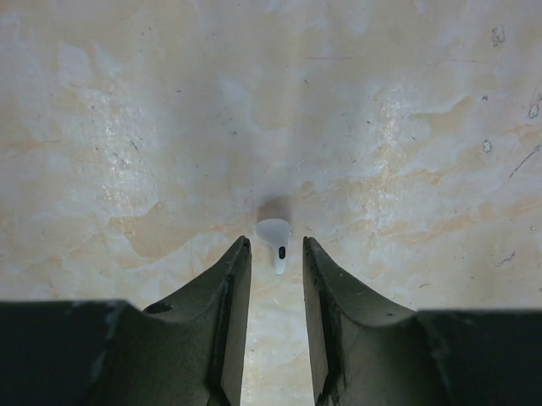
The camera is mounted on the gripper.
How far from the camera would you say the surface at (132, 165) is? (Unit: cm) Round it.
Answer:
About 15 cm.
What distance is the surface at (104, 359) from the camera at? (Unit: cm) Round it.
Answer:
About 3 cm.
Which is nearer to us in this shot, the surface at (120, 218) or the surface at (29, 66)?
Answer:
The surface at (29, 66).
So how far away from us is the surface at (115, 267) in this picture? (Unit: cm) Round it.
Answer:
About 17 cm.
